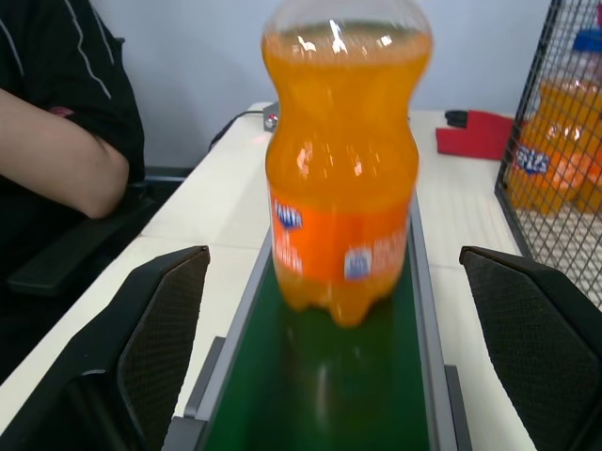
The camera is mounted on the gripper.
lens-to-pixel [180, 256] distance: 0.089 m
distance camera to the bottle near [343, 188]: 0.142 m
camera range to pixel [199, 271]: 0.096 m
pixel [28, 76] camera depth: 0.481 m
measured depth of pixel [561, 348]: 0.064 m
